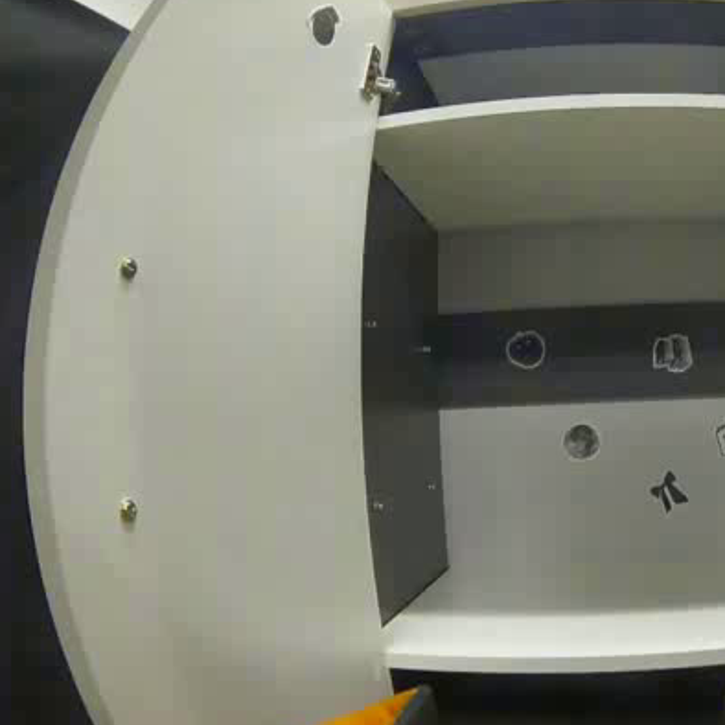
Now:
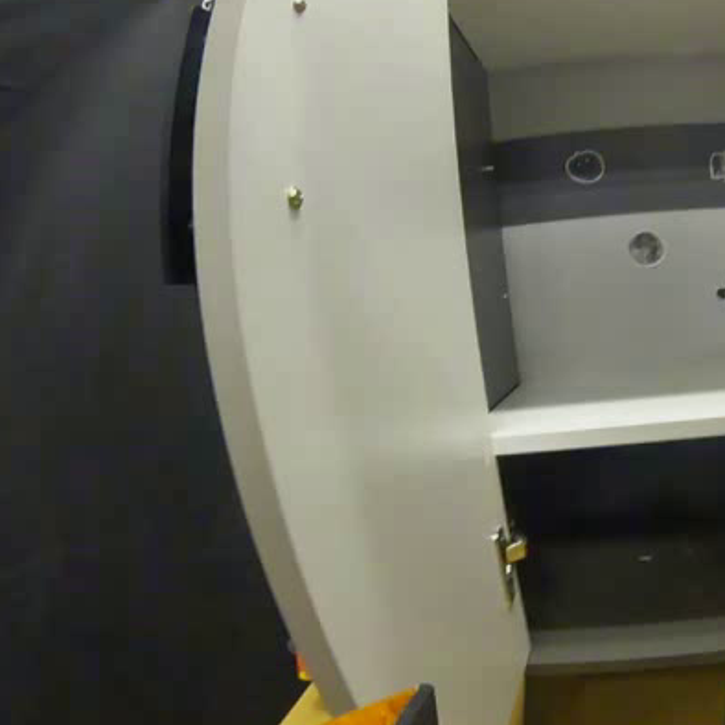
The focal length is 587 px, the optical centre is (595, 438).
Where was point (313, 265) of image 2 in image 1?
[156, 554]
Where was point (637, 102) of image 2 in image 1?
[586, 276]
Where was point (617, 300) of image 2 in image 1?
[547, 497]
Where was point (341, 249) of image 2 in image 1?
[189, 526]
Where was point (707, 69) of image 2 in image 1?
[663, 239]
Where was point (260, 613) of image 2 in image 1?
hidden
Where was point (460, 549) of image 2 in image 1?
out of view
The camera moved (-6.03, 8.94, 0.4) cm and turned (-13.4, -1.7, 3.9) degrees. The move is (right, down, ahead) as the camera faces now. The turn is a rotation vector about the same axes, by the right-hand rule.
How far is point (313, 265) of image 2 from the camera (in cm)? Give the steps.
In image 1: (156, 554)
Lens distortion: too large to triangulate
Estimated depth ≈ 18.6 cm
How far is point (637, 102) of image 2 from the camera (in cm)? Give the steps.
In image 1: (586, 276)
Lens distortion: too large to triangulate
Estimated depth ≈ 58.6 cm
